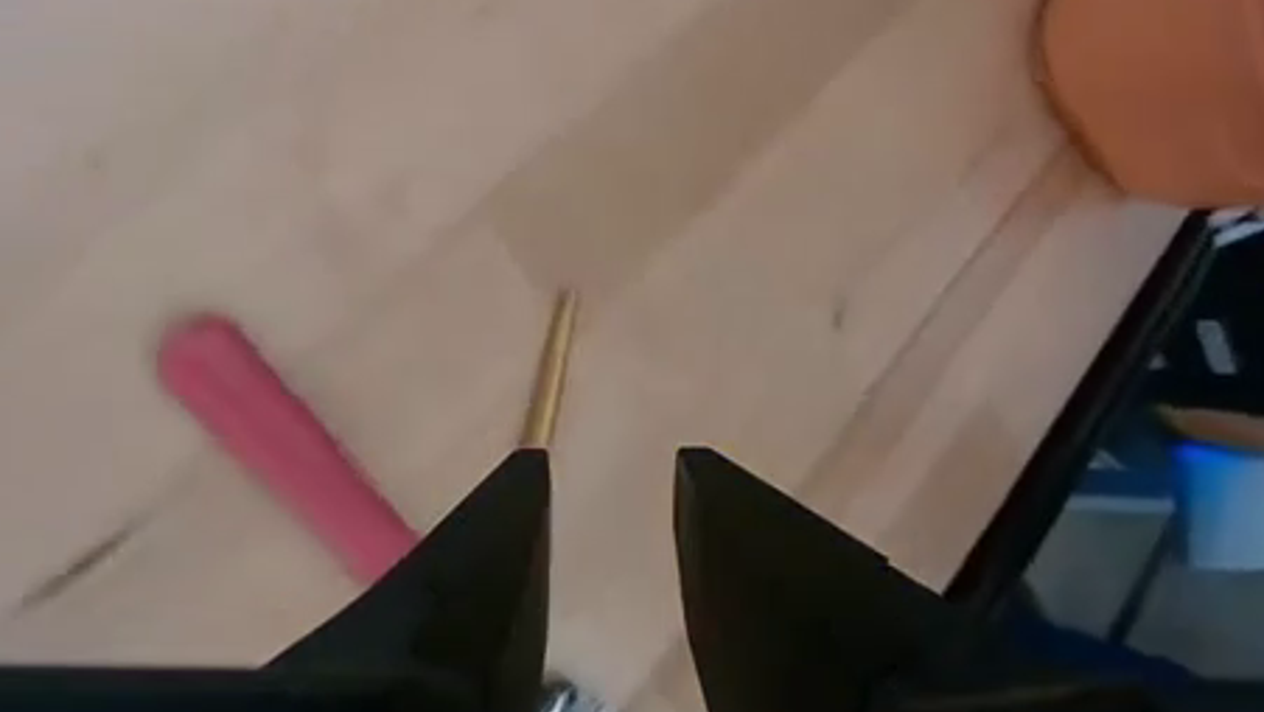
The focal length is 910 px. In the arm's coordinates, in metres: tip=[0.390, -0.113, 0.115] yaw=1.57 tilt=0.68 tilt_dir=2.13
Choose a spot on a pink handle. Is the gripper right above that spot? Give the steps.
Pink handle: pixel (284, 444)
Where the gripper would land: (282, 408)
Error right in the picture ≈ 0.000 m
Error up in the picture ≈ -0.009 m
Picture right, in the arm's axes = (cos(yaw), sin(yaw)) = (cos(1.57), sin(1.57)) = (0.001, 1.000)
Picture up, in the arm's axes = (-sin(yaw), cos(yaw)) = (-1.000, 0.001)
Move = error right × picture right + error up × picture up = 0.000 × (0.001, 1.000) + (-0.009) × (-1.000, 0.001) = (0.009, 0.000) m
Target = tip + move = (0.390, -0.113) + (0.009, 0.000) = (0.399, -0.113) m
Distance to move = √(0.009² + 0.000²) = 0.009 m
Lined up (within 0.02 m)? 0.009 < 0.02, so yes
